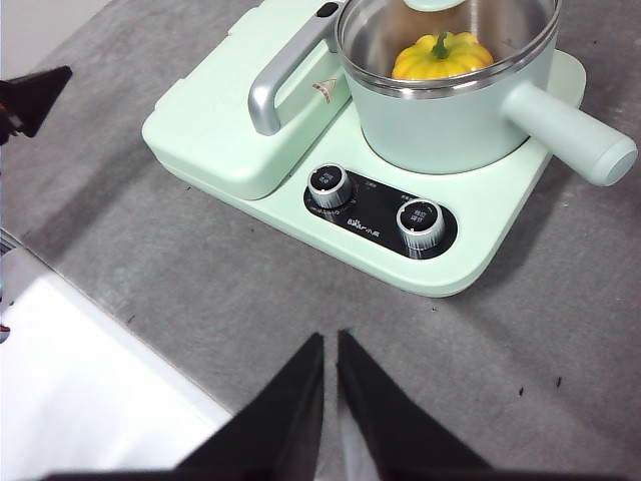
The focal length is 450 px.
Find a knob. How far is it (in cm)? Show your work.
Location: (419, 217)
Edges: (413, 201), (429, 247)
Size in the image = √((429 − 413)² + (247 − 201)²) = 49 px
Actual size ≈ 3.6 cm
Depth = focal length × actual size / size in the image = 450 × 3.6 / 49 = 33.1 cm
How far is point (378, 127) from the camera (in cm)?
35.2
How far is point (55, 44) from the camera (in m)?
0.79
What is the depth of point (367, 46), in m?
0.37
